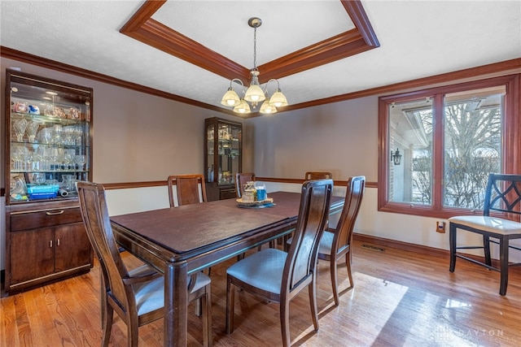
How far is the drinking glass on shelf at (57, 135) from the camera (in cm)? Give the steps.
Opposite edges: (57, 124), (57, 144)
Real span ≈ 21.5 cm
Span in the image = 144 − 124 = 20 px
Focal length ≈ 230 px
Depth = focal length × real span / span in the image = 230 × 21.5 / 20 = 247.2 cm
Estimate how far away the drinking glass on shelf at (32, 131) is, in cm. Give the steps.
Opposite edges: (33, 120), (30, 142)
Real span ≈ 21.9 cm
Span in the image = √((33 − 30)² + (142 − 120)²) = 22 px
Depth = focal length × real span / span in the image = 230 × 21.9 / 22 = 229.0 cm
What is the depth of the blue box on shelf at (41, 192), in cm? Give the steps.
Opposite edges: (27, 192), (58, 191)
Real span ≈ 30.2 cm
Span in the image = √((58 − 27)² + (192 − 191)²) = 31 px
Depth = focal length × real span / span in the image = 230 × 30.2 / 31 = 224.1 cm
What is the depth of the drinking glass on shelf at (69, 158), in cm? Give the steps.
Opposite edges: (68, 149), (68, 170)
Real span ≈ 22.7 cm
Span in the image = 170 − 149 = 21 px
Depth = focal length × real span / span in the image = 230 × 22.7 / 21 = 248.6 cm
